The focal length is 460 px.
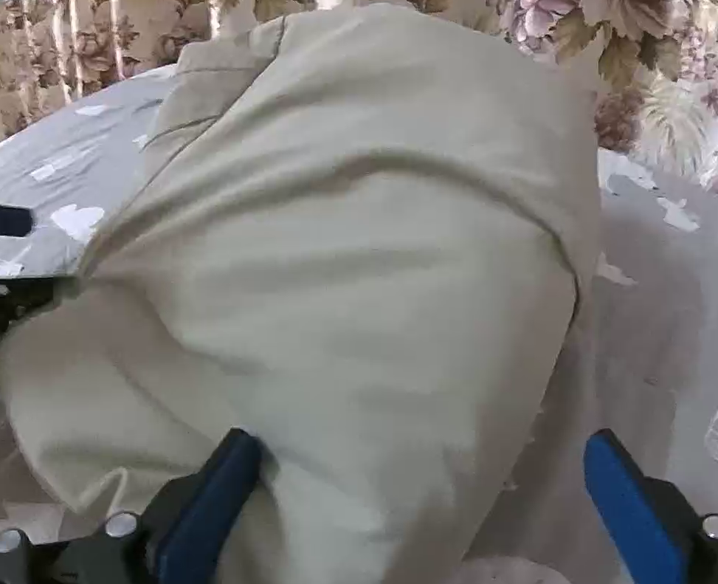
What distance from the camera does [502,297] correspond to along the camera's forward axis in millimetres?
113

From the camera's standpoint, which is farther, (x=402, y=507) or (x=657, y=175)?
(x=657, y=175)

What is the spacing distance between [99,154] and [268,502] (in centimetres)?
42.0

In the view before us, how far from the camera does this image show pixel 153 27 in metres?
0.64

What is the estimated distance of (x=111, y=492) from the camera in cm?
9.8

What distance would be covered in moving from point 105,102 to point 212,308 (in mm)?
577

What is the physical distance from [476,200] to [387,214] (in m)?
0.03

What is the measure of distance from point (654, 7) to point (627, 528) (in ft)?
1.84

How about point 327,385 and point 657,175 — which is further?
point 657,175

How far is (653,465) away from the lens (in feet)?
0.50

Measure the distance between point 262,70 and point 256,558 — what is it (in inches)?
7.81

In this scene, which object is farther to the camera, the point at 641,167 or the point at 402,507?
the point at 641,167

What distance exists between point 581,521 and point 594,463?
62 mm

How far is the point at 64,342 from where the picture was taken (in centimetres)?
12.6

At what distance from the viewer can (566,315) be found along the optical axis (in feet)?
0.41

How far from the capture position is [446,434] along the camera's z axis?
3.64 inches

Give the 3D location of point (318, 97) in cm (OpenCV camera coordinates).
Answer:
(-1.7, -7.5, 16.6)

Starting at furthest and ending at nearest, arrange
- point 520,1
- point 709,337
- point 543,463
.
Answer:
point 520,1, point 709,337, point 543,463

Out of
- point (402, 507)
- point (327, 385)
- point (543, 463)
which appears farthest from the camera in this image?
point (543, 463)

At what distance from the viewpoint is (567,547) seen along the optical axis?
132 millimetres

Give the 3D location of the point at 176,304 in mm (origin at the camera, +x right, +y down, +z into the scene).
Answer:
(-59, 4, 138)

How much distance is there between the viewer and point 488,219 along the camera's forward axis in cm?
12.5

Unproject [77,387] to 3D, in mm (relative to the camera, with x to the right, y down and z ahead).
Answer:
(-84, 27, 114)
